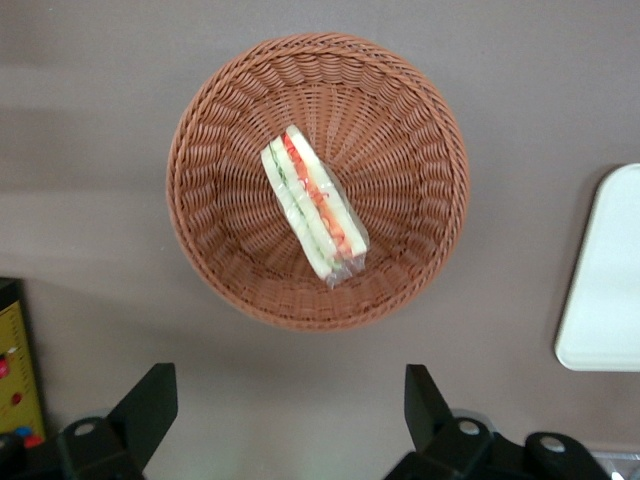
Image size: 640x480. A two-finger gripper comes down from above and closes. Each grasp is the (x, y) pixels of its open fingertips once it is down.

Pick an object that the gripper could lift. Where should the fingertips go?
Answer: [[287, 245], [363, 207]]

